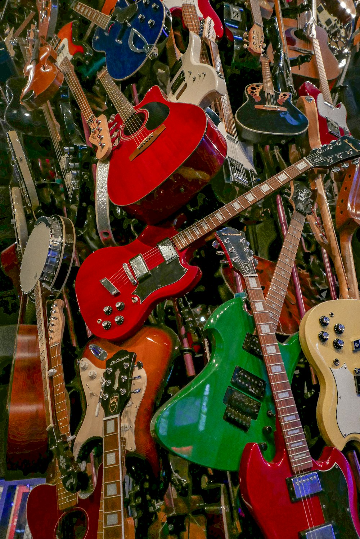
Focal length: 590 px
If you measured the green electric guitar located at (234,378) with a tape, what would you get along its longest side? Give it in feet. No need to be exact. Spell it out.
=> three feet
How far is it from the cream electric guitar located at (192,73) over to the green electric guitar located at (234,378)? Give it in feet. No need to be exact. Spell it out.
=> four feet
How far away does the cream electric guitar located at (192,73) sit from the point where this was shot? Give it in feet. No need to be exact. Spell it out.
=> seven feet
